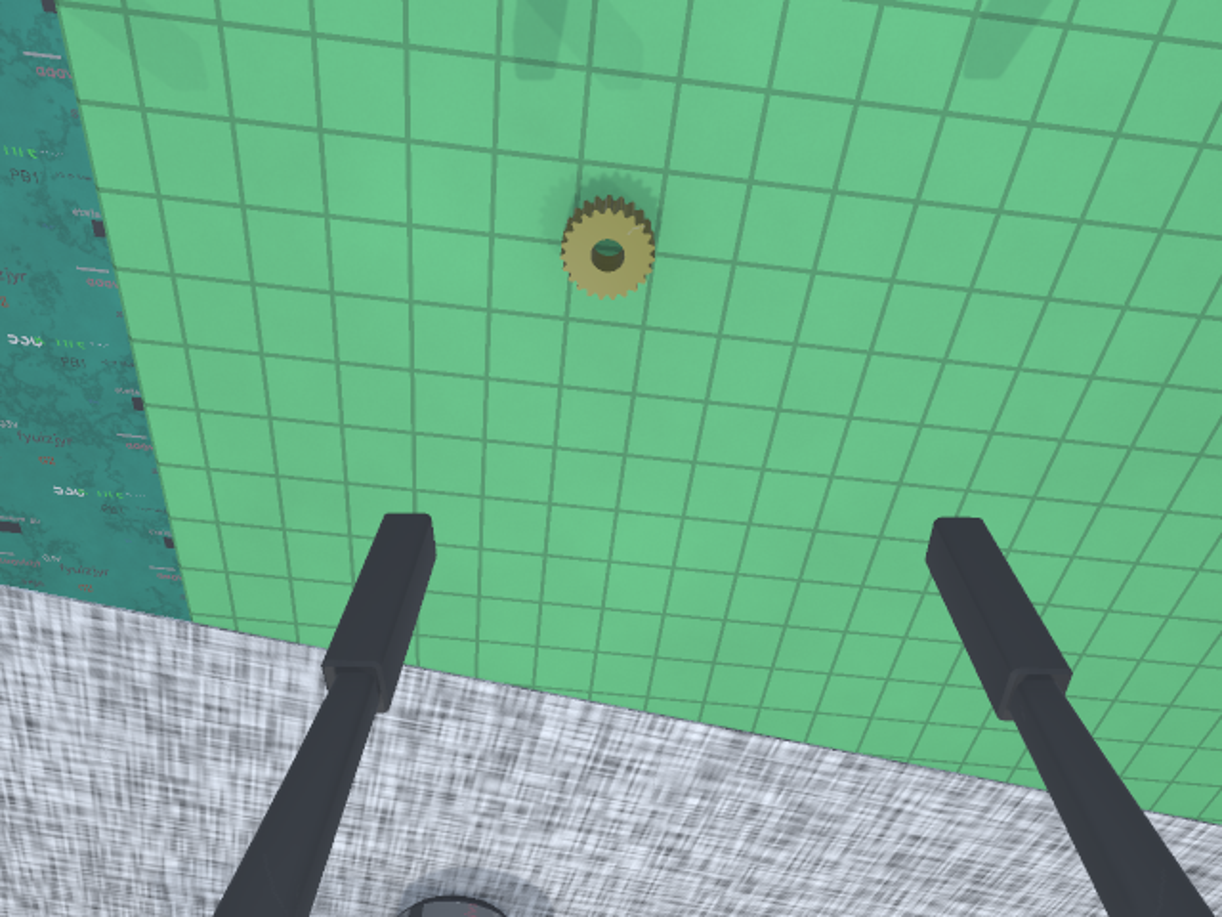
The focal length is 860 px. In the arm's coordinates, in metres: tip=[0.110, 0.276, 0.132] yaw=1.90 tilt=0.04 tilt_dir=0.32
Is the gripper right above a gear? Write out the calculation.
Gear: at (598, 264)
Going straight down, the gripper lands at: (662, 288)
Offset right in the image: about -0.015 m
Offset up in the image: about 0.009 m
Image right, in the arm's axes = (cos(yaw), sin(yaw)) = (cos(1.90), sin(1.90)) = (-0.323, 0.946)
Image up, in the arm's axes = (-sin(yaw), cos(yaw)) = (-0.946, -0.323)
Move = offset right * image right + offset up * image up = -0.015 * (-0.323, 0.946) + 0.009 * (-0.946, -0.323) = (-0.004, -0.017) m
Target = tip + move = (0.110, 0.276) + (-0.004, -0.017) = (0.106, 0.259) m
Distance to move = sqrt((-0.004)^2 + (-0.017)^2) = 0.017 m
Lined up (within 0.02 m)? 0.017 < 0.02, so yes
